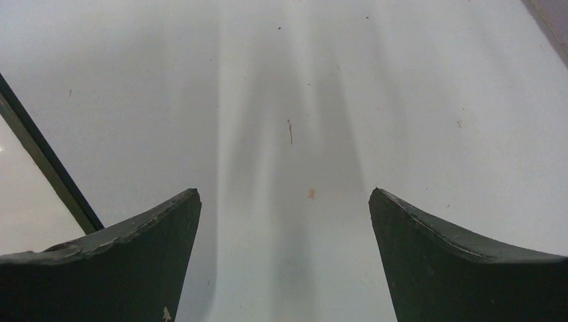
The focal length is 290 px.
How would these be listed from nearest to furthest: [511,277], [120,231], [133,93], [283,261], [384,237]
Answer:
[511,277] < [120,231] < [384,237] < [283,261] < [133,93]

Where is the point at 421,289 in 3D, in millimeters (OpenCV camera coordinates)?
(43, 41, 92)

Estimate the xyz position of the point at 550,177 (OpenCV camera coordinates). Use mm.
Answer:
(189, 11, 204)

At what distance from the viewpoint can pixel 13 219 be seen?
0.783 feet

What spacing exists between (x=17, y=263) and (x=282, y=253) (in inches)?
6.53

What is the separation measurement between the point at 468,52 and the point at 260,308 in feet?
0.921

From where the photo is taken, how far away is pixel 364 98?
25.3 centimetres

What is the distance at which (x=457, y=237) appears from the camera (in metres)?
0.086

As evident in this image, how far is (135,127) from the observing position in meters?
0.269

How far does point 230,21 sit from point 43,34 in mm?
240

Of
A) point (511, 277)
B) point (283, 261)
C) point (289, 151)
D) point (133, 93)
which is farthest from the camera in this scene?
point (133, 93)

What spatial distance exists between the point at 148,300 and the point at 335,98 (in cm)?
21.2

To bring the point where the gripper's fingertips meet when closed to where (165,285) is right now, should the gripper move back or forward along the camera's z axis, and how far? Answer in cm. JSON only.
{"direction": "back", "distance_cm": 4.3}

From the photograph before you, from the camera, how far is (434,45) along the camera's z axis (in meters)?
0.273

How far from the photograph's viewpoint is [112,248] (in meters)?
0.075

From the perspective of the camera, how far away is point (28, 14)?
37.7 cm

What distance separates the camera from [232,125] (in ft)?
0.842

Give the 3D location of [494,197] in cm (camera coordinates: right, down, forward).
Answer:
(14.8, 2.5, 20.2)

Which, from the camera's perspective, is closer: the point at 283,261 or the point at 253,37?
the point at 283,261

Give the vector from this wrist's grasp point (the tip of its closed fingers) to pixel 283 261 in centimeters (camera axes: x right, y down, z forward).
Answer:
(-0.1, 5.2, 5.0)

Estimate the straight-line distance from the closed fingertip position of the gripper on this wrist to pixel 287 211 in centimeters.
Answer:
6.8

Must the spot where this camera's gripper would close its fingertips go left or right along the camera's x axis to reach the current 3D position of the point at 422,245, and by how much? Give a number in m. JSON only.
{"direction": "right", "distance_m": 0.044}

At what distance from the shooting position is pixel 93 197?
0.240m

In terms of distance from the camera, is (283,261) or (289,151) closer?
(283,261)

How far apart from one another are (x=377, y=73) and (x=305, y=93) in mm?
69

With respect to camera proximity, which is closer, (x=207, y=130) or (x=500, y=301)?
(x=500, y=301)

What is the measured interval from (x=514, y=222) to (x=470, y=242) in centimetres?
15.3
